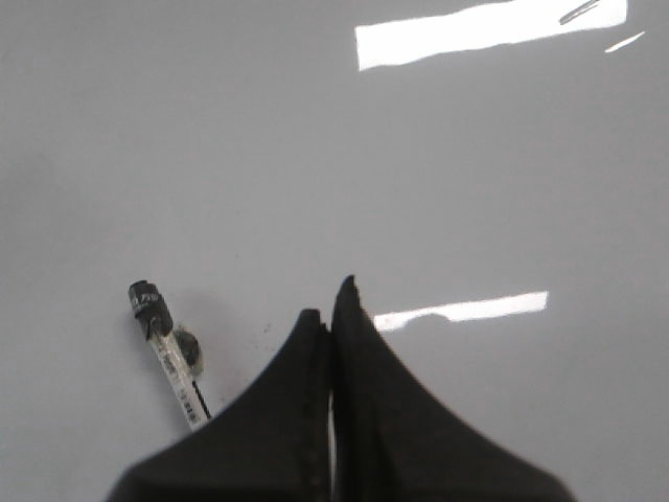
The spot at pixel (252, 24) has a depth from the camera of 442mm.
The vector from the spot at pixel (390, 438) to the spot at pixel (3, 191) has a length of 442mm.
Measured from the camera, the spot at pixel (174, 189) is 410mm away.
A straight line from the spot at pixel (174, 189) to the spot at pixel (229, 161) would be 49mm long.
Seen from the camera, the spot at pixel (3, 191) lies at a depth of 411mm.
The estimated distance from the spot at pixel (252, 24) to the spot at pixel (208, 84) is 65mm.
